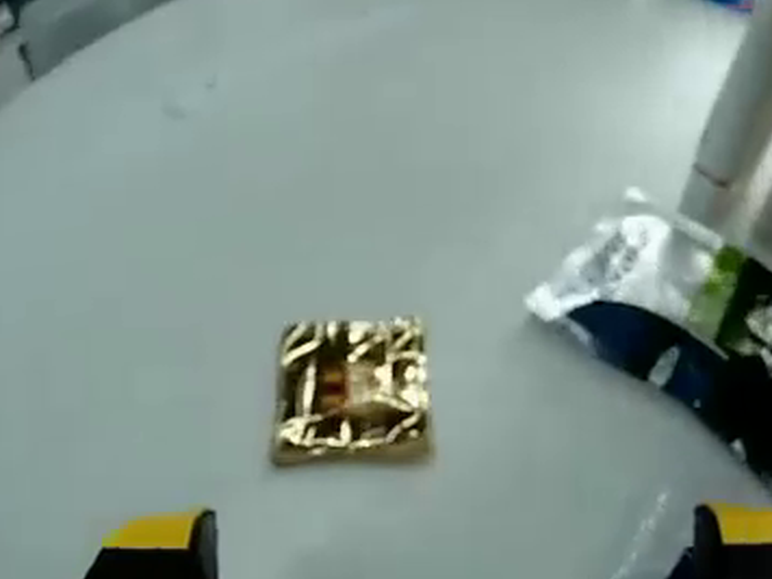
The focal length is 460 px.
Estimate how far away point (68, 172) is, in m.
0.287
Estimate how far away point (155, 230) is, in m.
0.236
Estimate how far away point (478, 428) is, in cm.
16.9
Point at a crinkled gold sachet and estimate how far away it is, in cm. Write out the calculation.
Pixel: (350, 391)
Endpoints: (279, 394), (429, 386)
Apparent span = √((429 - 279)² + (394 - 386)²) = 150 px
Actual span ≈ 6.1 cm
Depth = focal length · actual span / apparent span = 460 · 6.1 / 150 = 18.7 cm
